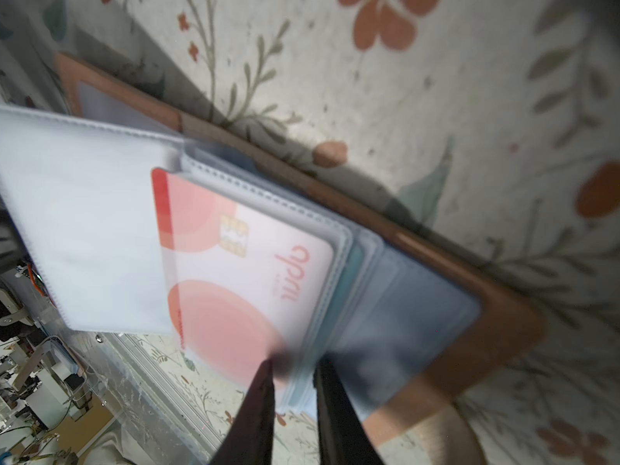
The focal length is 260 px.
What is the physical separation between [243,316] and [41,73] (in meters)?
0.14

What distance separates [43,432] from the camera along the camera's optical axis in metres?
0.69

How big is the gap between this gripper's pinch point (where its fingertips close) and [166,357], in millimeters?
155

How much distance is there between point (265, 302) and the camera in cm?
8.1

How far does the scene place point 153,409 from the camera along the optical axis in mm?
309

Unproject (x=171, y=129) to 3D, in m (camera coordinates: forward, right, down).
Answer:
(0.077, -0.043, -0.030)

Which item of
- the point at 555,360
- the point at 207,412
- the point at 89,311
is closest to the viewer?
the point at 555,360

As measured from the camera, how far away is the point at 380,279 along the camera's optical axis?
0.06 metres

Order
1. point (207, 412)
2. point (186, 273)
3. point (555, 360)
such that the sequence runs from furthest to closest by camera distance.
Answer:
point (207, 412) > point (186, 273) > point (555, 360)

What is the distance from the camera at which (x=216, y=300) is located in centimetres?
8.9

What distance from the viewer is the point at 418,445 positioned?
9.8 centimetres

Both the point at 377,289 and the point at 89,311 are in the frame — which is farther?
the point at 89,311

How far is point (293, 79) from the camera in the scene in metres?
0.06

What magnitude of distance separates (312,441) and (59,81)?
0.20 metres

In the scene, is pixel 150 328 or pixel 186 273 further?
pixel 150 328

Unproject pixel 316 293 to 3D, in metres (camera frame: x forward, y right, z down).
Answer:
(0.071, 0.001, 0.016)

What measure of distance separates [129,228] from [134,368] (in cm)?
25.7

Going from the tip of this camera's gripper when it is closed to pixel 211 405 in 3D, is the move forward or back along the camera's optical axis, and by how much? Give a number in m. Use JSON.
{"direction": "forward", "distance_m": 0.101}

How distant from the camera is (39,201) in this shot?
0.08 m

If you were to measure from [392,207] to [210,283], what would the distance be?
0.201 feet

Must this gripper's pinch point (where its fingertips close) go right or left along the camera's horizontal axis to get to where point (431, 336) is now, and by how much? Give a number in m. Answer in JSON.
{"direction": "right", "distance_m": 0.035}

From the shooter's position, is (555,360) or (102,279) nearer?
(555,360)

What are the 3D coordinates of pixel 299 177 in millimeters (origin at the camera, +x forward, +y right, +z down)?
(68, -3, -14)

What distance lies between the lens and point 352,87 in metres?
0.06

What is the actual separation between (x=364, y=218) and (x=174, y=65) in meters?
0.07

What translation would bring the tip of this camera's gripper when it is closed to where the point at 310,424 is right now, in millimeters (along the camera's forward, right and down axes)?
(37, 6, 41)
